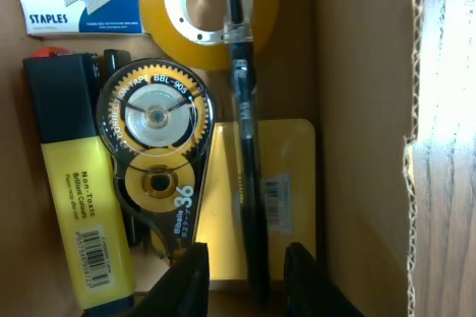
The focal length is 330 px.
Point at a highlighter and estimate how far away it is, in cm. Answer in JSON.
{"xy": [61, 76], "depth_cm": 12.9}
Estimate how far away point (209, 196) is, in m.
0.15
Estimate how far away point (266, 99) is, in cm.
15.2
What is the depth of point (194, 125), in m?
0.14
